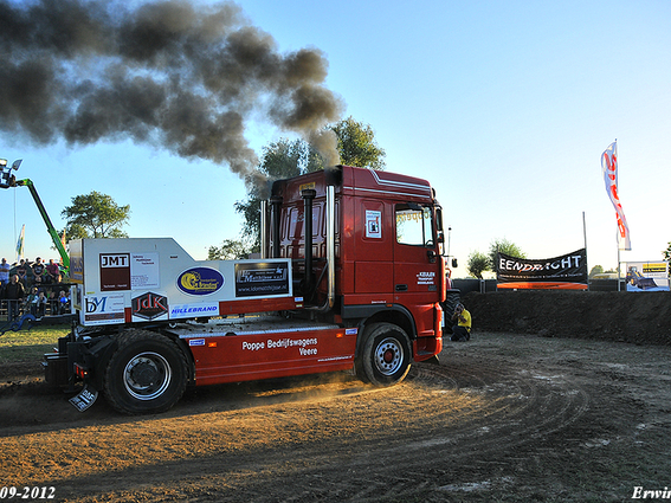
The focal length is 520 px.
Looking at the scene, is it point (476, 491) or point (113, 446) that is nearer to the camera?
point (476, 491)

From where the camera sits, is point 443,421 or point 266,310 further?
point 266,310

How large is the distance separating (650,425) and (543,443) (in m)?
1.76

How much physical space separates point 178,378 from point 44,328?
13858 millimetres

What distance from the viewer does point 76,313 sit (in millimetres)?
8017

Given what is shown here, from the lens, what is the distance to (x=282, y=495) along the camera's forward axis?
14.8ft

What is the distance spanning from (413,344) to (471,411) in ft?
8.19

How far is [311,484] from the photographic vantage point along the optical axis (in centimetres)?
475

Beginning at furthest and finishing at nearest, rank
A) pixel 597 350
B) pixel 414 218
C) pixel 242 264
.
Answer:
pixel 597 350 > pixel 414 218 > pixel 242 264

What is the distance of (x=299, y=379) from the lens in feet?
33.2

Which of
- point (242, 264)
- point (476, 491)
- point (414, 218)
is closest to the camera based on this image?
point (476, 491)

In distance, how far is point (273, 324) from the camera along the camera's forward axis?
903 centimetres

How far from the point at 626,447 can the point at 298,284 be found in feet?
17.8

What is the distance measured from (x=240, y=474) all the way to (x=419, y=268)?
5.64 meters

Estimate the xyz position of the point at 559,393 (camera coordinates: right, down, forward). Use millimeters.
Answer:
(3688, 2341, 8523)

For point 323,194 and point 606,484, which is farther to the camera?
point 323,194

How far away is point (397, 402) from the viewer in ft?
26.4

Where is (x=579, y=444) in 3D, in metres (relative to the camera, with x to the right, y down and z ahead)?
(2.76, 2.19, 5.85)

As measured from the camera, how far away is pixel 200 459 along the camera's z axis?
17.9ft

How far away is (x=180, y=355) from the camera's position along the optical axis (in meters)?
7.57

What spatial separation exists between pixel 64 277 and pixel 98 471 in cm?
1599

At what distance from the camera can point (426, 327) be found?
986 cm

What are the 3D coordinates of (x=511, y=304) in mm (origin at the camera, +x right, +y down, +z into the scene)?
(6781, 2046, 19924)
